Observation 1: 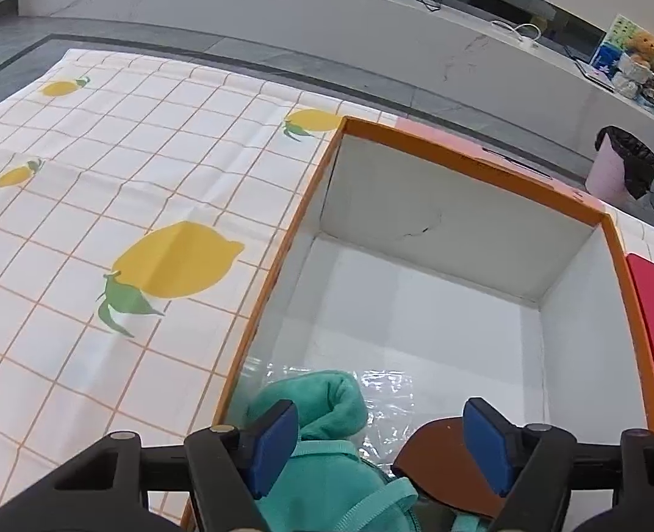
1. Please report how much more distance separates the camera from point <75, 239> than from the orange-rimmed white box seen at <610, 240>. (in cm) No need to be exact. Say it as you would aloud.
Five centimetres.
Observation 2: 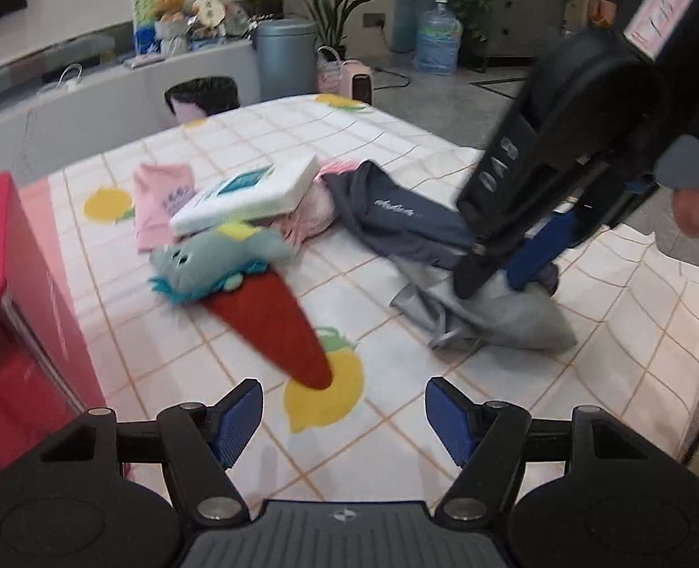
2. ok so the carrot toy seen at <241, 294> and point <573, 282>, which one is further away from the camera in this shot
Point <573, 282>.
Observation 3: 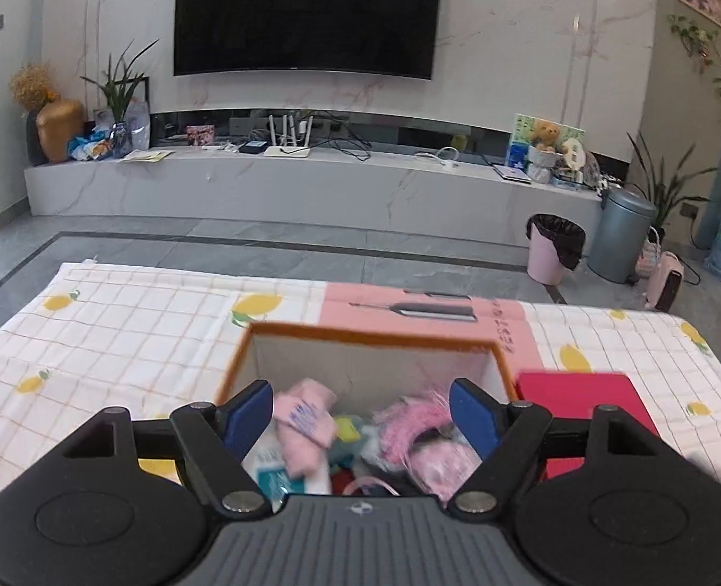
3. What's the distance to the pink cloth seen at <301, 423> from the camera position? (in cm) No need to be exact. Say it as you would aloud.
Twenty-seven centimetres.
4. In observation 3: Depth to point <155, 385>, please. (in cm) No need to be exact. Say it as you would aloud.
Thirty-five centimetres.
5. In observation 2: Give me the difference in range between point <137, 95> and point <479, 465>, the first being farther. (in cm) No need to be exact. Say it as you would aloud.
One hundred twenty-five centimetres.
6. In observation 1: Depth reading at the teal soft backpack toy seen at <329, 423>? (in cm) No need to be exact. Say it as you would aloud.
Twenty-four centimetres.
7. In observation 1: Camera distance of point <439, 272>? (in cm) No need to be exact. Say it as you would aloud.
Thirty-seven centimetres.
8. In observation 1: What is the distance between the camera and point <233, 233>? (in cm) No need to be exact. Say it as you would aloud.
Thirty-six centimetres.
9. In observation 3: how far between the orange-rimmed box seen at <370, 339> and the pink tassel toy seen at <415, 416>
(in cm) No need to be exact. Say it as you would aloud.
Eight centimetres.
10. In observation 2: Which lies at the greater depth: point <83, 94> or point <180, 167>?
Point <83, 94>.
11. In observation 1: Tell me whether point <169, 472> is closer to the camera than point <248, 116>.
Yep.
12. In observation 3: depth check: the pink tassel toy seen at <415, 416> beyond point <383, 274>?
Nope.
